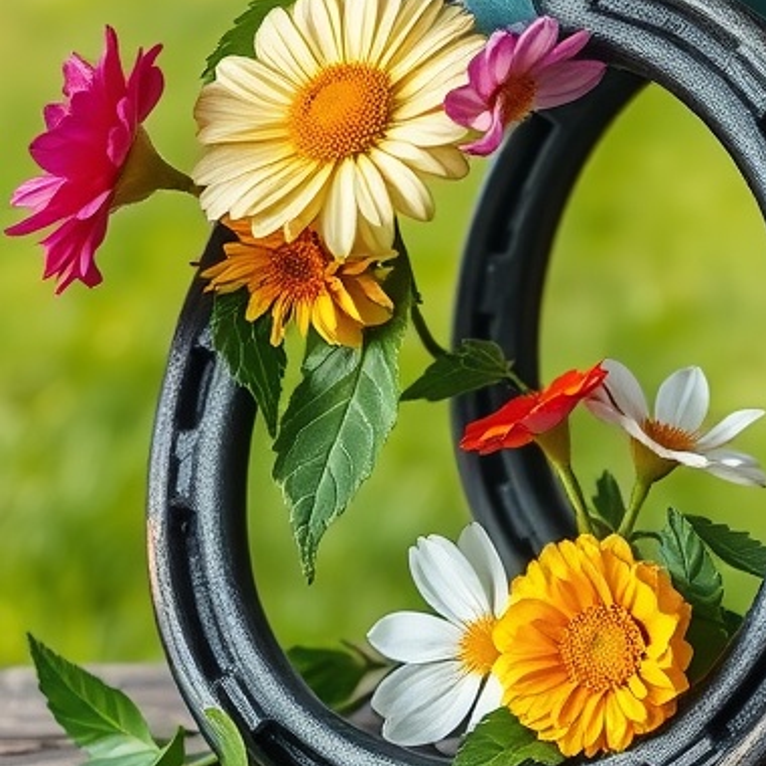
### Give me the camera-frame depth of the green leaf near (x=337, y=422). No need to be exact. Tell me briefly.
55 centimetres.

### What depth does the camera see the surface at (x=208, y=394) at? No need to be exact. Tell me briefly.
Close to 57 centimetres.

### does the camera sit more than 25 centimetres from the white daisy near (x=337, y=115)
yes

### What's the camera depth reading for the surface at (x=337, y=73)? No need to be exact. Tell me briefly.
55 centimetres.

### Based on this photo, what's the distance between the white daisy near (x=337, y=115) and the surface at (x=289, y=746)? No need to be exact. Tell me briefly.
Around 12 centimetres.

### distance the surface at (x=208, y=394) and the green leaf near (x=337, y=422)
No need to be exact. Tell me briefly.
Best guess: 4 centimetres.

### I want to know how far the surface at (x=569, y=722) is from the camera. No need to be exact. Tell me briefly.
Roughly 54 centimetres from the viewpoint.

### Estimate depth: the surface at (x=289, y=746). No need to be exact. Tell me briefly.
56 centimetres or so.

